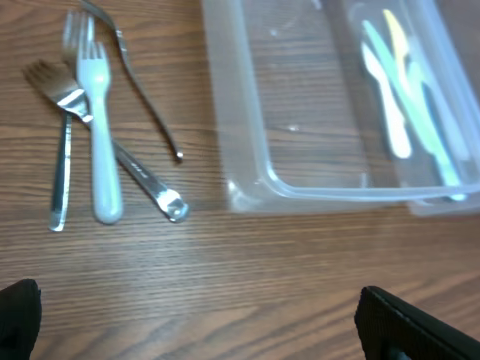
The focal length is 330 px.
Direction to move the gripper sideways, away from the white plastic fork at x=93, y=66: right.
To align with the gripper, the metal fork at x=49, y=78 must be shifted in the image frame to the right.
